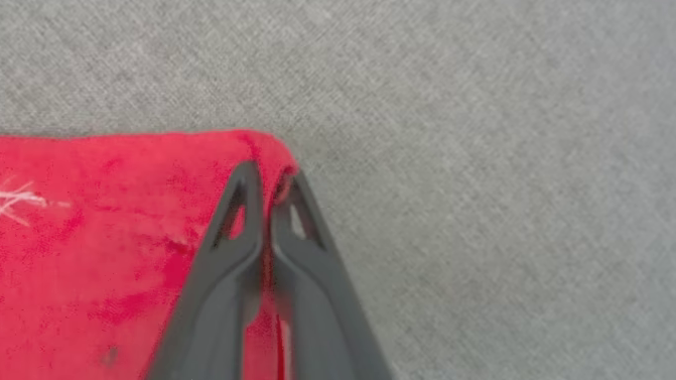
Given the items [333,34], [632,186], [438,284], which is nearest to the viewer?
[333,34]

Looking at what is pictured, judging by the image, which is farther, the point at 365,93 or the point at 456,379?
the point at 456,379

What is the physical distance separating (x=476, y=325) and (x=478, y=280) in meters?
0.016

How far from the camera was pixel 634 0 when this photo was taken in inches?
8.47

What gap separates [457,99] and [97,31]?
0.413ft

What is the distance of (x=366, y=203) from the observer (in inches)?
6.88

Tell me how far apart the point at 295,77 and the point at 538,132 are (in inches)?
3.81

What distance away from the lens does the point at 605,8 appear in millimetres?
209

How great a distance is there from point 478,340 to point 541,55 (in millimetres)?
109

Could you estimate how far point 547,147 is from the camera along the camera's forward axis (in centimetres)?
19.9

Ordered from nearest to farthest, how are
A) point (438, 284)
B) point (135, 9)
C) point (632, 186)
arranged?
point (135, 9)
point (438, 284)
point (632, 186)

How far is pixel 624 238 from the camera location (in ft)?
0.707

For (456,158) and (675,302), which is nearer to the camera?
(456,158)

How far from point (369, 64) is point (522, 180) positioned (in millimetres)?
74

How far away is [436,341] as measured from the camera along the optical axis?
0.189 m

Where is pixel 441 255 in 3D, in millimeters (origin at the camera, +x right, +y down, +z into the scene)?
(36, 23, 186)

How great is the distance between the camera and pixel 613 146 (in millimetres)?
211

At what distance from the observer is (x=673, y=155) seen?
22.4 cm

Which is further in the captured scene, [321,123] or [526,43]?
[526,43]

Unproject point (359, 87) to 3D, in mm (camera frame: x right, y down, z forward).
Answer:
(7, -36, 170)

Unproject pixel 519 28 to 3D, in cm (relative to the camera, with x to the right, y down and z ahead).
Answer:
(6.8, -6.1, 19.2)

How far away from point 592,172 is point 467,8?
0.269ft

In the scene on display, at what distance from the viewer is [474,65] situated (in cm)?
18.6
